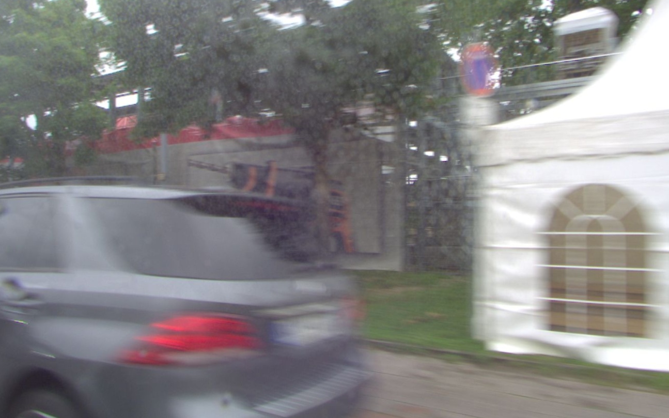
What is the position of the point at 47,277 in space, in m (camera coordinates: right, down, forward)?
(-1.44, 0.33, 2.45)

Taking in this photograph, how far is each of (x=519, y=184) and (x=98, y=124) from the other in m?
11.0

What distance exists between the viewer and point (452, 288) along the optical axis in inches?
365

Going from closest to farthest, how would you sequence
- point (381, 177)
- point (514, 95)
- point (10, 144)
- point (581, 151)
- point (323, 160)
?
point (581, 151), point (323, 160), point (514, 95), point (381, 177), point (10, 144)

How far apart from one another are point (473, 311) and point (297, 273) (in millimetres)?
5184

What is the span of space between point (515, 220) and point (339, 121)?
17.0ft

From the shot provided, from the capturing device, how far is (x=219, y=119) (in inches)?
314

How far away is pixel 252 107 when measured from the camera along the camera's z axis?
1133cm

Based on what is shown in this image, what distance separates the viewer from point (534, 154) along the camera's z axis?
17.6 ft

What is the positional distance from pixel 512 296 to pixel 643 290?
3883 mm

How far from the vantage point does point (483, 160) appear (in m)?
5.63

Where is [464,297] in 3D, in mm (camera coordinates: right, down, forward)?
(2051, 1352, 8167)

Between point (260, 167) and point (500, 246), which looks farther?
point (260, 167)

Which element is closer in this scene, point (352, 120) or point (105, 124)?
point (352, 120)

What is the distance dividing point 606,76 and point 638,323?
2768 millimetres

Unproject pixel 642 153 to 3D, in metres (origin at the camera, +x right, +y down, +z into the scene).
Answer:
(2.86, -0.49, 4.92)

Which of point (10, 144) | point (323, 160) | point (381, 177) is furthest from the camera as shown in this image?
point (10, 144)

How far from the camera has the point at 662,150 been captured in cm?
482

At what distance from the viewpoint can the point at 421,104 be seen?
9061 mm

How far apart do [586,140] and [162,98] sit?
643cm

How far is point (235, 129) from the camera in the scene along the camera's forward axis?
1372 centimetres

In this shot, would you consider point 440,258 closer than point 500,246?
No

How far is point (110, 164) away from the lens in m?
16.2
